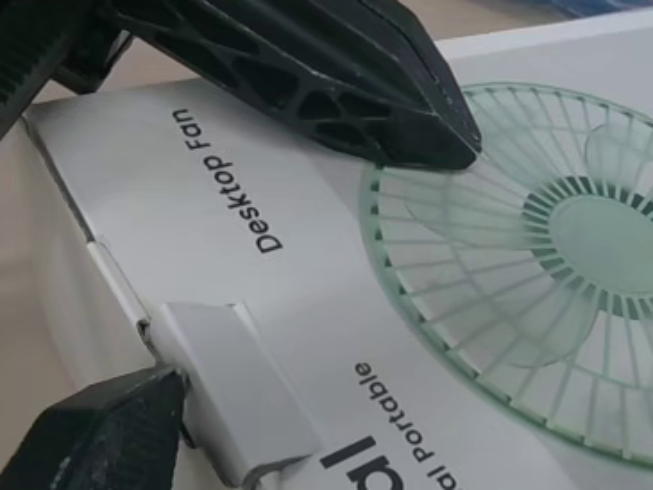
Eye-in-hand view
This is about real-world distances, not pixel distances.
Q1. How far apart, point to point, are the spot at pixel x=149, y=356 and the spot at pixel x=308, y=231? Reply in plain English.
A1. About 1.6 inches apart.

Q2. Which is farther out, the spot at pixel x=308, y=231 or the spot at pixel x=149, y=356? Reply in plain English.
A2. The spot at pixel x=308, y=231.

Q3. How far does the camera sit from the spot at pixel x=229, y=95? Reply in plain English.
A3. Depth: 6.2 inches.

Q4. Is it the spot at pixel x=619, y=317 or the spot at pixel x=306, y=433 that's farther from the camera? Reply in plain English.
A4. Looks like the spot at pixel x=619, y=317.

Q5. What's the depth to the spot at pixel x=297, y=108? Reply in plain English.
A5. About 5.7 inches from the camera.

